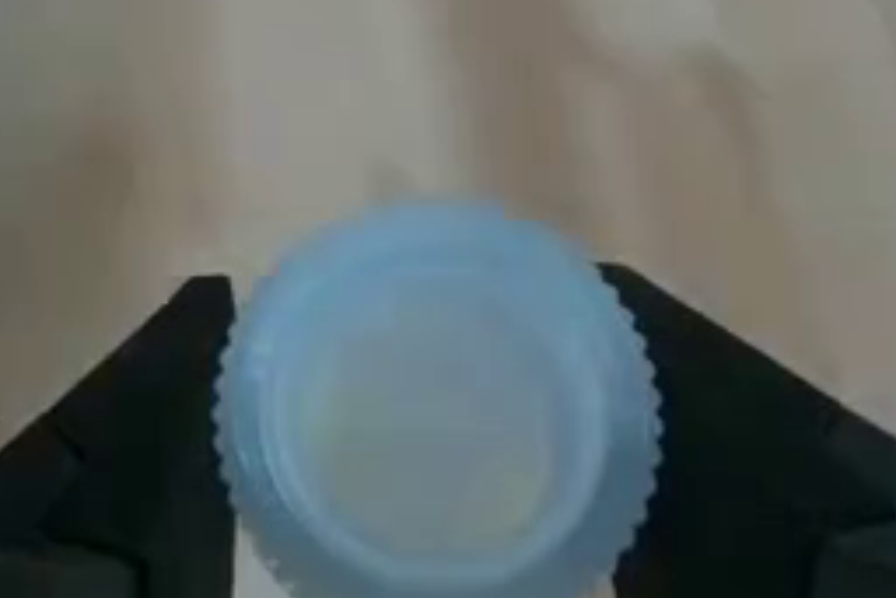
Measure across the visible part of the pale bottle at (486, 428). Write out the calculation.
Real size ≈ 3.2 cm
Edge pixels: (218, 428), (659, 428)
Size in pixels = 659 − 218 = 441 px
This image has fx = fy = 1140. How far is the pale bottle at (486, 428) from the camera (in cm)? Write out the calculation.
Depth = focal length × real size ÷ size in pixels = 1140 × 3.2 ÷ 441 = 8.3 cm
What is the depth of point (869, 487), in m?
0.065
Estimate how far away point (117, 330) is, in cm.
33.8
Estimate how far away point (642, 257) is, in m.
0.306
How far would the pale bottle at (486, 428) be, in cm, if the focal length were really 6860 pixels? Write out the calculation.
Depth = focal length × real size ÷ size in pixels = 6860 × 3.2 ÷ 441 = 49.8 cm
